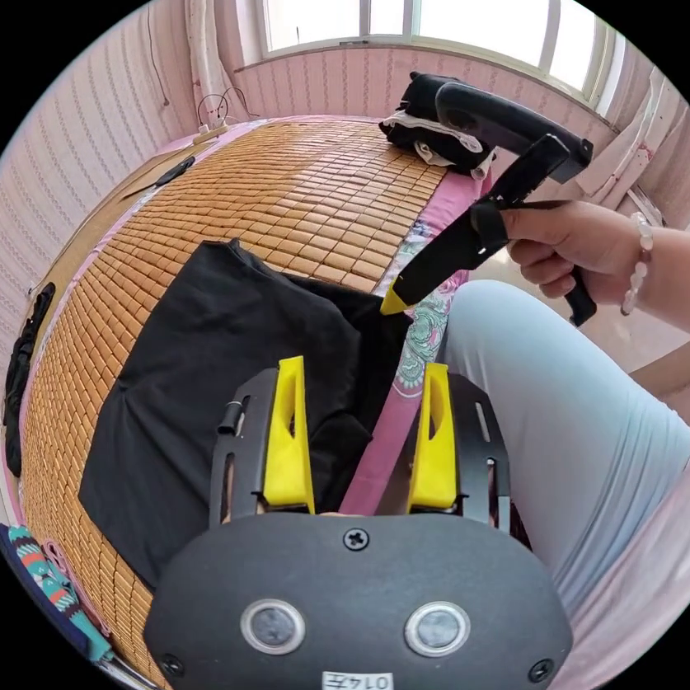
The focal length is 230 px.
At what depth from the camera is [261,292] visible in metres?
0.250

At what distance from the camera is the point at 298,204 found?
355 mm

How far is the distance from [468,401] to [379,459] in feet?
0.516

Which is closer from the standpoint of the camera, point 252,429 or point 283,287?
point 252,429

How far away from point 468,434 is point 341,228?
12.72 inches

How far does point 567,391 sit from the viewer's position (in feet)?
0.475

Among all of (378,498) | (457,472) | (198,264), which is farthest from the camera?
(198,264)

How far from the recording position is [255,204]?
0.373 meters

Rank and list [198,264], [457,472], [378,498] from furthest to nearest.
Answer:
1. [198,264]
2. [378,498]
3. [457,472]

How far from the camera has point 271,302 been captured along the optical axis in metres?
0.245

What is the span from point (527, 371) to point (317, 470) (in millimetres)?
223

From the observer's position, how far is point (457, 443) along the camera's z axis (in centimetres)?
7.0

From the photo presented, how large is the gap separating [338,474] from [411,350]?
0.151 m

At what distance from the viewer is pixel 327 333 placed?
0.216 meters

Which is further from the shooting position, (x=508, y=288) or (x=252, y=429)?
(x=508, y=288)

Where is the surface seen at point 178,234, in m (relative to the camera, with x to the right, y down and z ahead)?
(-0.341, -0.225, 0.374)

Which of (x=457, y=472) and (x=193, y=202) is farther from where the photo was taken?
(x=193, y=202)

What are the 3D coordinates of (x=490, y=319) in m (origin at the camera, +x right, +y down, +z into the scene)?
(0.164, -0.031, 0.229)

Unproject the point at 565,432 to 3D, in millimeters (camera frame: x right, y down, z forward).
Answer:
(192, 75, 135)

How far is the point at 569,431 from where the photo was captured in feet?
0.432

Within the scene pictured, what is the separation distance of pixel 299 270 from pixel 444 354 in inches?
8.34

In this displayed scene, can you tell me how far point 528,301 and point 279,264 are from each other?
31.7cm

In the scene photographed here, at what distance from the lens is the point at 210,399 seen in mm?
219
